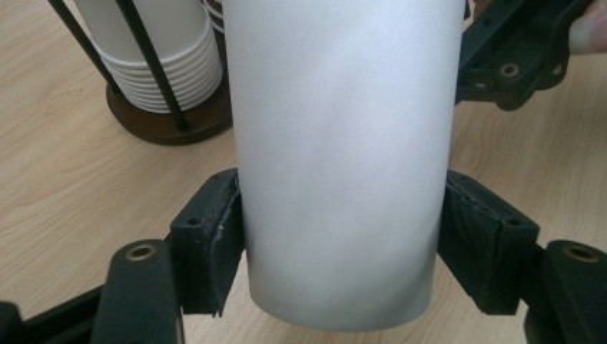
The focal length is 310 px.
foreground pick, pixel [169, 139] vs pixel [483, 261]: Pixel [483, 261]
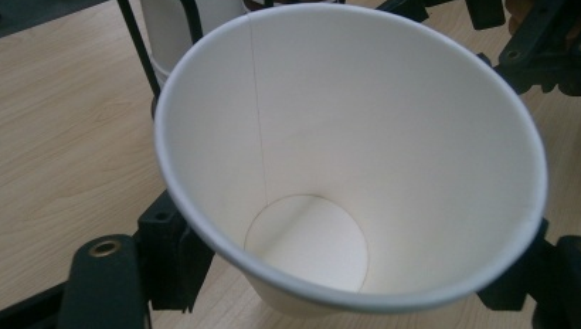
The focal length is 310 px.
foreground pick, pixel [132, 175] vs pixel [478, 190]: Pixel [478, 190]
